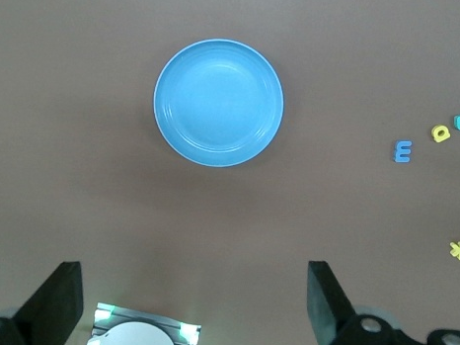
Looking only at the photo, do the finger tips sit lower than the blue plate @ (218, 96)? yes
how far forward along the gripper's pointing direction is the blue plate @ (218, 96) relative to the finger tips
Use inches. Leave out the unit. 17.3
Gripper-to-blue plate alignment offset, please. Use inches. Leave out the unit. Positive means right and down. [0.3, -2.7]
